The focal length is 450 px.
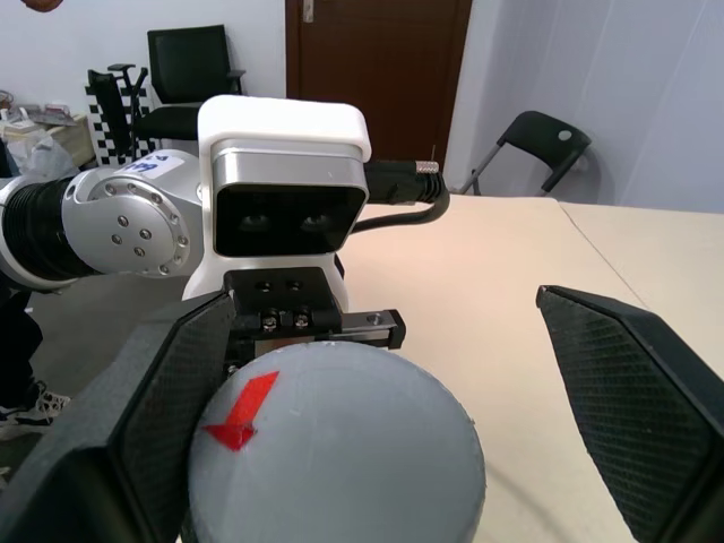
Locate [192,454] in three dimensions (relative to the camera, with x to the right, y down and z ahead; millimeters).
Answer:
(-25, 29, 68)

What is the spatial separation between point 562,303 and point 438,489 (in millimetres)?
47

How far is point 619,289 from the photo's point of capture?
0.468 meters

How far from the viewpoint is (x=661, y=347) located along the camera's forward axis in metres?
0.067

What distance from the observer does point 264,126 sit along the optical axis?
11.9 centimetres

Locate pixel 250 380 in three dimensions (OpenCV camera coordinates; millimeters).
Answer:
(-19, 20, 80)

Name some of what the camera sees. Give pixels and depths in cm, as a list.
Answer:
- lid (341, 454): 7.0 cm

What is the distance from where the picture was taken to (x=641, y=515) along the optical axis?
0.217 ft

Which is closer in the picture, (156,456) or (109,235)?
(156,456)

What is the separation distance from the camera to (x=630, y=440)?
0.069 m

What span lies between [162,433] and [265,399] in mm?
18

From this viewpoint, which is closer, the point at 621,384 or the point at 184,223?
the point at 621,384

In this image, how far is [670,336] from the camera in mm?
69

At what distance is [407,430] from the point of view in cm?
7.3

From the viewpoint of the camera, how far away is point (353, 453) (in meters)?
0.070

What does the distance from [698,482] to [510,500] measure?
0.755 feet

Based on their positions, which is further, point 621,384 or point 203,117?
point 203,117
